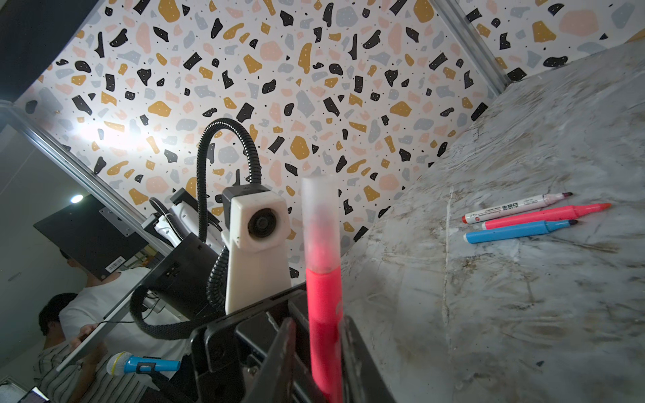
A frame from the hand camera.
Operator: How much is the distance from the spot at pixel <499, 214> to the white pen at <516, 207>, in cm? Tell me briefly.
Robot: About 2.4 centimeters.
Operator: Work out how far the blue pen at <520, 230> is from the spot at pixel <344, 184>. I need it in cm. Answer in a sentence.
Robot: It comes to 45.9 centimeters.
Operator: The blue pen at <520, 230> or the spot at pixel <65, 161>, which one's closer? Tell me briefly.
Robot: The blue pen at <520, 230>, by the look of it.
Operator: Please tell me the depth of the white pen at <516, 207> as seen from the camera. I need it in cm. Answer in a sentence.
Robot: Its depth is about 31.6 centimeters.
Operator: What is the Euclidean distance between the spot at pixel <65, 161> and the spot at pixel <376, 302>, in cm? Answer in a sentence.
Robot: My estimate is 88.2 centimeters.
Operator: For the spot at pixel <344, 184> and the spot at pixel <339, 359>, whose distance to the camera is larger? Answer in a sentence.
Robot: The spot at pixel <344, 184> is deeper.
